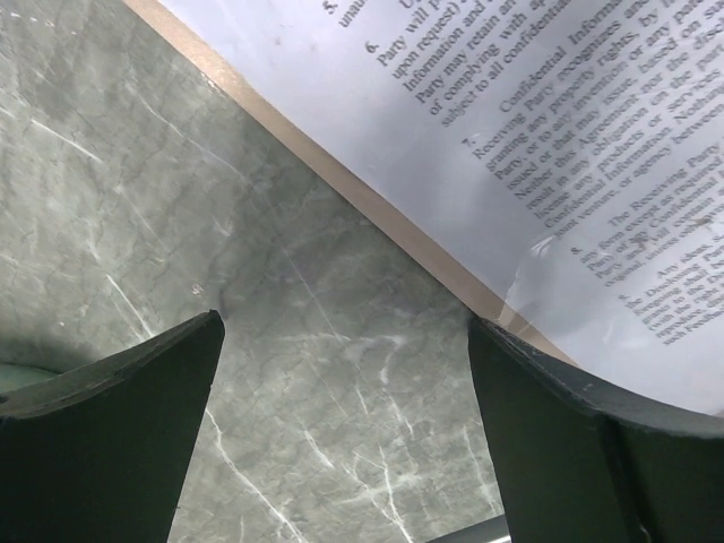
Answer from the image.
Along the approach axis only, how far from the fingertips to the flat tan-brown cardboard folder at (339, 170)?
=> About 2.0 centimetres, forward only.
